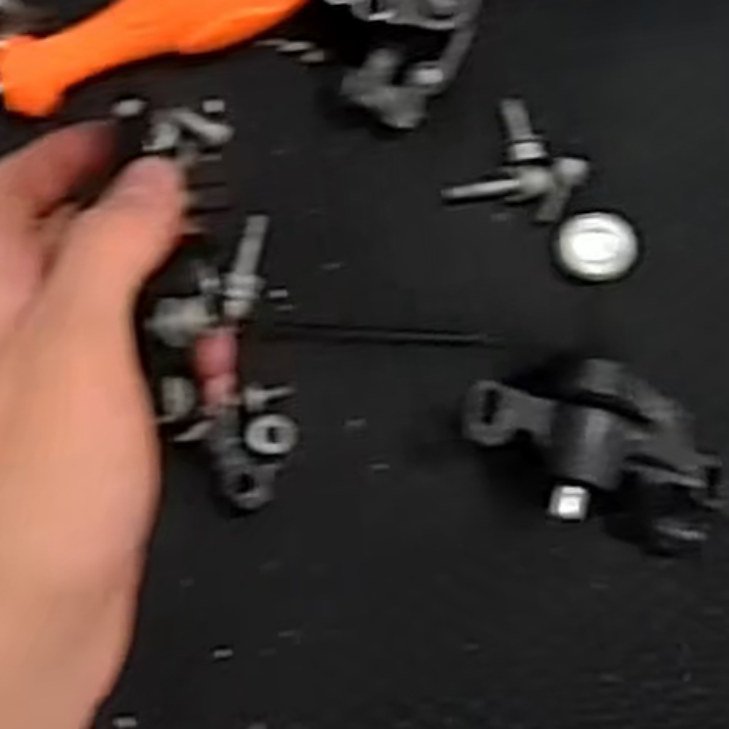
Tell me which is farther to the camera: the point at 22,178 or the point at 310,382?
the point at 310,382

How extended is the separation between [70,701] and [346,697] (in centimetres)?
12.7

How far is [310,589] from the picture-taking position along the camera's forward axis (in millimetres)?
378

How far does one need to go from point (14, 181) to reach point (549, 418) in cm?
16.6

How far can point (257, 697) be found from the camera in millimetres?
374

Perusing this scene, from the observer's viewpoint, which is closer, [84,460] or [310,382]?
[84,460]

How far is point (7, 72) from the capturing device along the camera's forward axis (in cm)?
35.2

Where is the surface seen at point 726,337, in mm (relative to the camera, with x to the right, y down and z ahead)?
(116, -10, 411)

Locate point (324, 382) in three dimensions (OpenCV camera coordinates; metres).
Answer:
(-0.012, 0.005, 0.384)

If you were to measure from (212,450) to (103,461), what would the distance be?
0.124 metres

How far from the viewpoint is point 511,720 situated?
1.290 feet

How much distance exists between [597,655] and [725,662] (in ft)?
0.131

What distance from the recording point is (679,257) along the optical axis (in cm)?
40.8

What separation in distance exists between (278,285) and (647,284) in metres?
0.119

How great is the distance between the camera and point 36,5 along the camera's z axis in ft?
1.215

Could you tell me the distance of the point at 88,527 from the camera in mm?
247

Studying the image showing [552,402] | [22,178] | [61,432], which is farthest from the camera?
[552,402]

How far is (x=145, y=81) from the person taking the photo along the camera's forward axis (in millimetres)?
377

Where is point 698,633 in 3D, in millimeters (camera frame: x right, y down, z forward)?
(102, 82, 404)

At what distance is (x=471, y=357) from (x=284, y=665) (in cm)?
10.9

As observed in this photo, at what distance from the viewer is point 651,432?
378mm

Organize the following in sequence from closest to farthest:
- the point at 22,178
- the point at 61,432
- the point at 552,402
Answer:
the point at 61,432, the point at 22,178, the point at 552,402
